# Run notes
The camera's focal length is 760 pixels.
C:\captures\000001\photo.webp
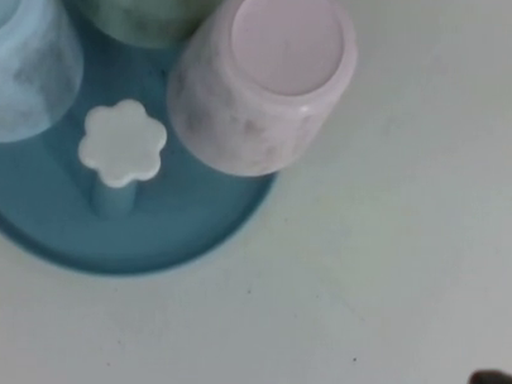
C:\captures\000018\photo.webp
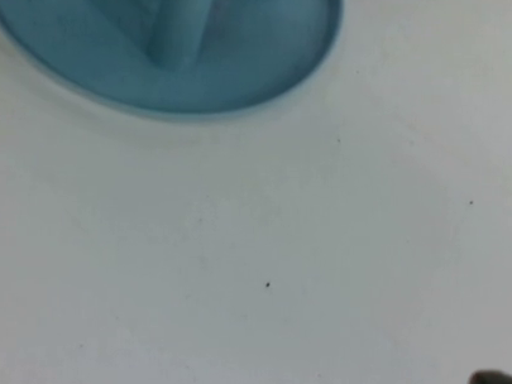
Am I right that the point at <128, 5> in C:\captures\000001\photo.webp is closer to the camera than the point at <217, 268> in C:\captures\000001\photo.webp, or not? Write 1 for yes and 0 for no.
1

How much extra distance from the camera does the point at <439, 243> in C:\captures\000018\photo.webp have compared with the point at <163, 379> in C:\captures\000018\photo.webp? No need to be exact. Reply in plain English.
7 centimeters behind.

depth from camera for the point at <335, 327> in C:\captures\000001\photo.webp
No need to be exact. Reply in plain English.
The camera is 44 centimeters from the point at <335, 327> in C:\captures\000001\photo.webp.

